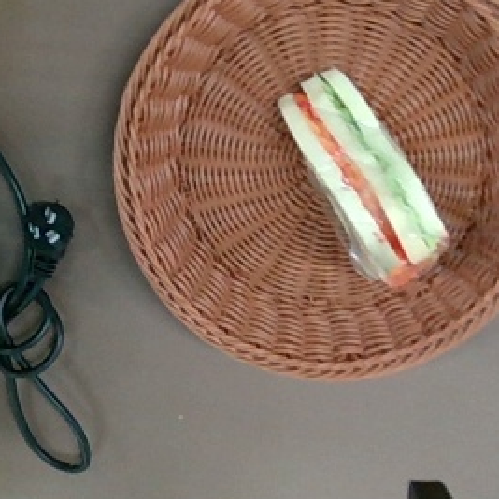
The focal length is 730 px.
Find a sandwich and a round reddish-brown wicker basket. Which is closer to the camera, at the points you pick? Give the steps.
Sandwich: pixel (387, 213), depth: about 42.5 cm
Round reddish-brown wicker basket: pixel (230, 230), depth: about 53.0 cm
Compare the depths: 42.5 < 53.0
Answer: sandwich
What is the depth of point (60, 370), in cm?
58.0
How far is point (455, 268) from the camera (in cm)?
52.2
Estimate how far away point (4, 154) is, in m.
0.530
